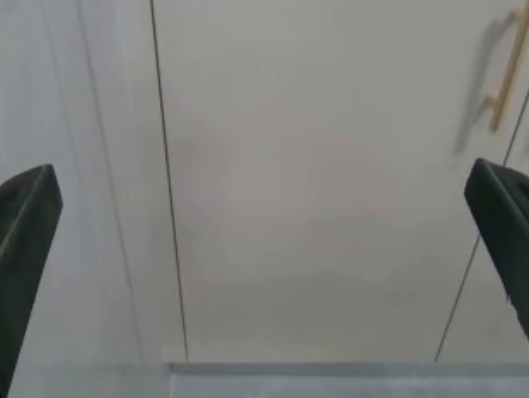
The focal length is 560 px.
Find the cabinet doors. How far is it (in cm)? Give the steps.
Pixel: (366, 130)
Edge pixels: (168, 150), (503, 146)
Apparent span = √((503 - 168)² + (150 - 146)²) = 335 px
Real span ≈ 37.9 cm
Depth = focal length × real span / apparent span = 560 × 37.9 / 335 = 63.4 cm
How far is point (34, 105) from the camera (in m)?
0.324
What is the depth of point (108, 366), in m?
0.514
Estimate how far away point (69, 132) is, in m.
0.384
